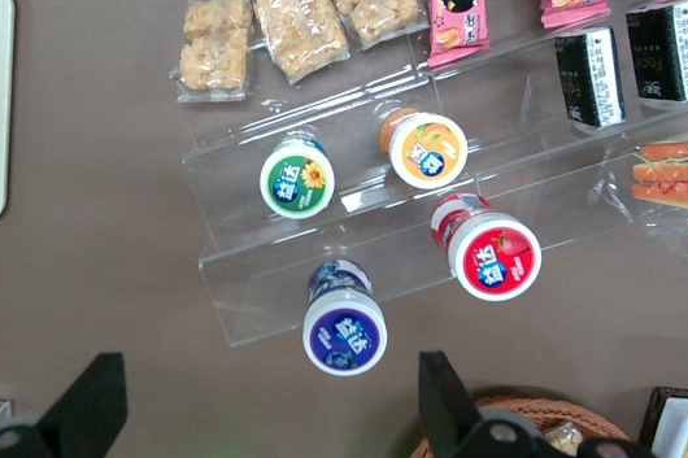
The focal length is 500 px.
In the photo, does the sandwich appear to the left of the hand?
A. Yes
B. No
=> B
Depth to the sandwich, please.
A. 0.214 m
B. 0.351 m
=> B
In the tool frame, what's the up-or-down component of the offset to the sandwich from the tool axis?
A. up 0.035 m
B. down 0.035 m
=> A
